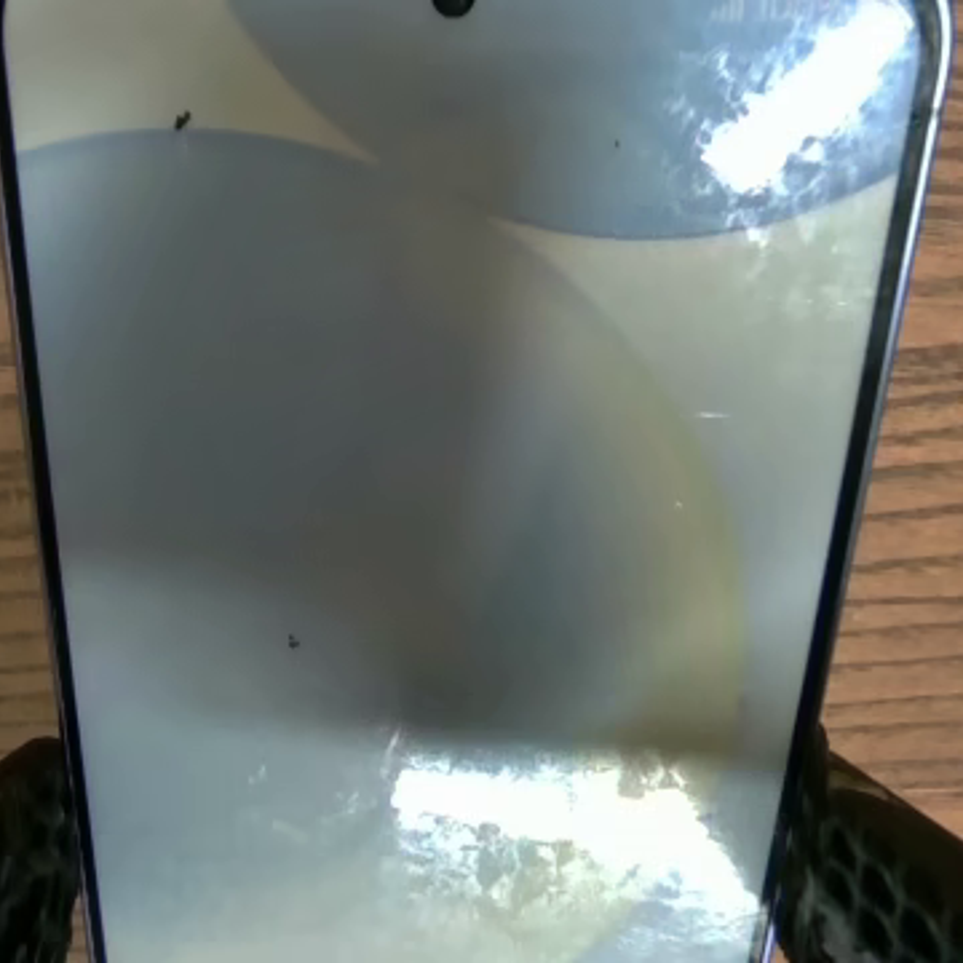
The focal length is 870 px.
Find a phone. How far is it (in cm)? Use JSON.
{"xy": [458, 252], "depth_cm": 7.0}
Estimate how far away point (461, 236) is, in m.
0.07
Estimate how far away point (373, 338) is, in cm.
7.3
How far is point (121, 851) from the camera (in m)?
0.09
